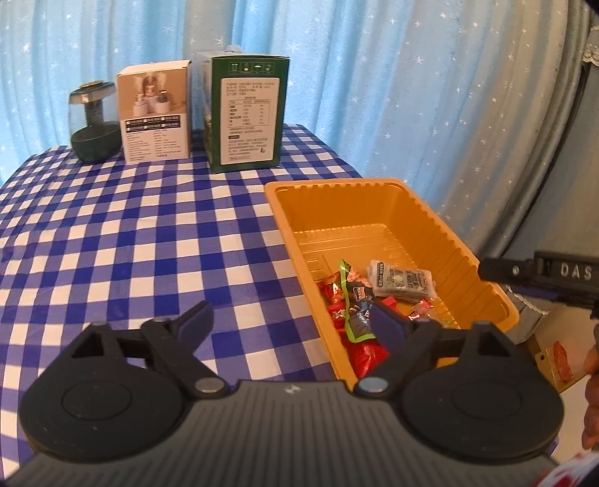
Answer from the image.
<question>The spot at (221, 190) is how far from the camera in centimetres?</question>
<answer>42.5</answer>
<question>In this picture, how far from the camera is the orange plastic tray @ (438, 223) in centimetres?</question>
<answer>32.5</answer>
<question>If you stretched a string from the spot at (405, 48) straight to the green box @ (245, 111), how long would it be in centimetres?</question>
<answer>55.0</answer>
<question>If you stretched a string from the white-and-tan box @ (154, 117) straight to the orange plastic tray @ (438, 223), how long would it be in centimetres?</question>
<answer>49.9</answer>
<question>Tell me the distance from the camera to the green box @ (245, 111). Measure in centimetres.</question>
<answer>41.5</answer>
